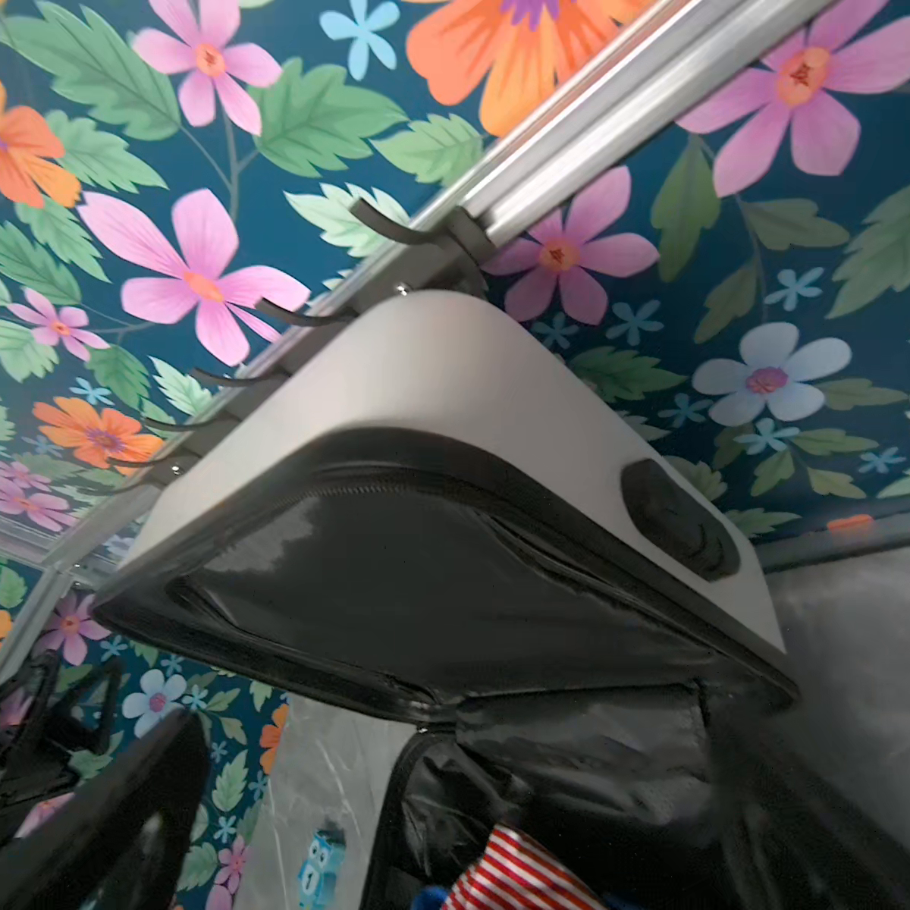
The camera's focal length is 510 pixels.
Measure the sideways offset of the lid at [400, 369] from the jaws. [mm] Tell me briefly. 14 mm left or so.
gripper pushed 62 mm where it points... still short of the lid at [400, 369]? yes
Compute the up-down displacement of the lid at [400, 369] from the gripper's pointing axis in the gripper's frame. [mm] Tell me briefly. You need 30 mm up.
